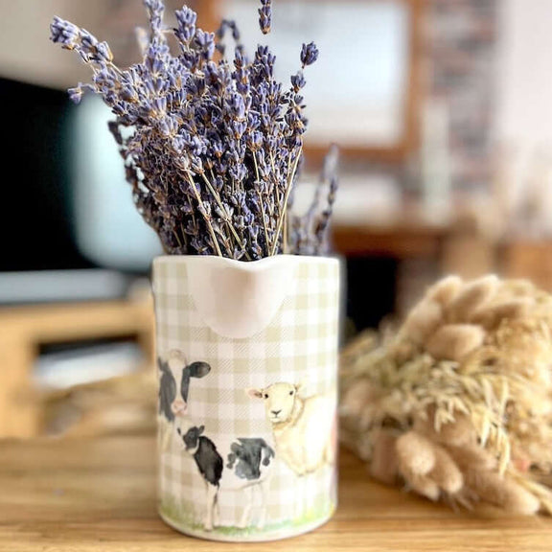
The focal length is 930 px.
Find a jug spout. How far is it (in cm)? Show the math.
Pixel: (239, 292)
Edge pixels: (193, 299), (291, 283)
Apparent span = √((291 - 193)² + (299 - 283)²) = 99 px
Actual span ≈ 4.5 cm
Depth = focal length × actual span / apparent span = 930 × 4.5 / 99 = 42.3 cm
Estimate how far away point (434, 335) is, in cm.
49.4
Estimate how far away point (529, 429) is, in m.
0.463
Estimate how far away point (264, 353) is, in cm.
42.2
